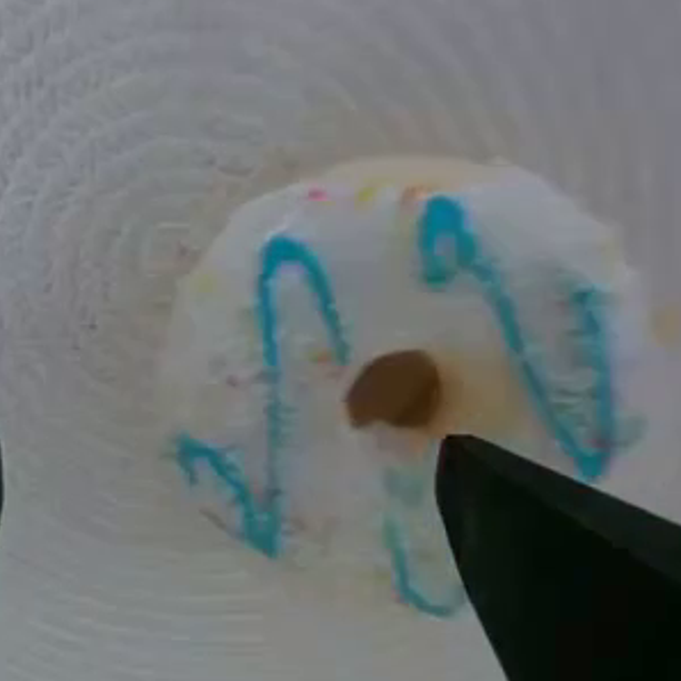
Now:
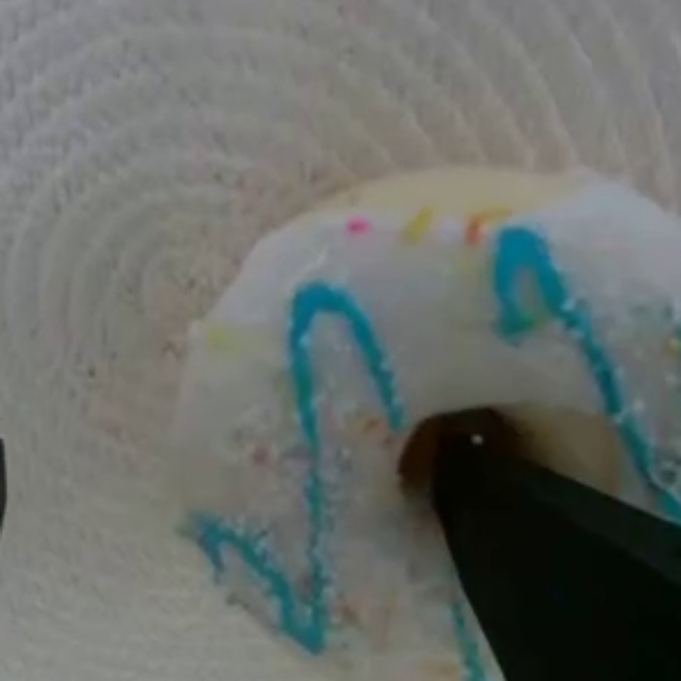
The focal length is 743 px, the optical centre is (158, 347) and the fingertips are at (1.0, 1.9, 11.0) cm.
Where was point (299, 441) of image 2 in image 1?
[263, 368]
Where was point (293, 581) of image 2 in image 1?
[254, 491]
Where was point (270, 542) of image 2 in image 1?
[237, 456]
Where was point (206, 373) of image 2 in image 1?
[190, 312]
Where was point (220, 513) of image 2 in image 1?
[196, 431]
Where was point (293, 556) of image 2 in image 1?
[255, 469]
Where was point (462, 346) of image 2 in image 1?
[396, 292]
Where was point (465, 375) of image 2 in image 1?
[398, 318]
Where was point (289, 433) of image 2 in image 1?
[255, 361]
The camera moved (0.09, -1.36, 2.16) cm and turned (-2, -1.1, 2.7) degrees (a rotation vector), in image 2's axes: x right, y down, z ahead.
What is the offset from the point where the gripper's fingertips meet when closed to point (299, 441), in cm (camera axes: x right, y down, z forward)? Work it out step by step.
Match in image 1: (263, 368)
Lens distortion: small
Corrected for the turn = (263, 368) rotated by (2, 1.1, -2.7) degrees = (278, 337)
Shift in y = 337 − 441 = -104 px
Pixels from centre = 337 − 347 = -10 px
Depth = (focal length × move down − pixels from centre × move ahead) ÷ shift = (743 × (-1.36) − (-10) × 2.16) ÷ (-104) = (-1010.48 − (-21.6)) ÷ (-104) = -988.88 ÷ (-104) = 9.5 cm
Right of the camera = (x − centre x) × depth ÷ focal length = (299 − 158) × 9.5 ÷ 743 = 1.8 cm
Down from the camera = (y − centre y) × depth ÷ focal length = (441 − 347) × 9.5 ÷ 743 = 1.2 cm
From the fingertips = (right, down, depth) − fingertips = (1.8, 1.2, 9.5) − (1.0, 1.9, 11.0) = (0.8, -0.7, -1.5) cm
Would closing now pinch that exact spot? maybe
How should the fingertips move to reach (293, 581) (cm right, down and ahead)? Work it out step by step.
Match in image 1: (254, 491)
Lens distortion: small
Corrected for the turn = (254, 491) rotated by (2, 1.1, -2.7) degrees = (274, 460)
Shift in y = 460 − 581 = -121 px
Pixels from centre = 460 − 347 = 113 px
Depth = (focal length × move down − pixels from centre × move ahead) ÷ shift = (743 × (-1.36) − 113 × 2.16) ÷ (-121) = (-1010.48 − 244.08) ÷ (-121) = -1254.56 ÷ (-121) = 10.4 cm
Right of the camera = (x − centre x) × depth ÷ focal length = (293 − 158) × 10.4 ÷ 743 = 1.9 cm
Down from the camera = (y − centre y) × depth ÷ focal length = (581 − 347) × 10.4 ÷ 743 = 3.3 cm
From the fingertips = (right, down, depth) − fingertips = (1.9, 3.3, 10.4) − (1.0, 1.9, 11.0) = (0.9, 1.4, -0.6) cm
Would closing now pinch that exact spot? maybe
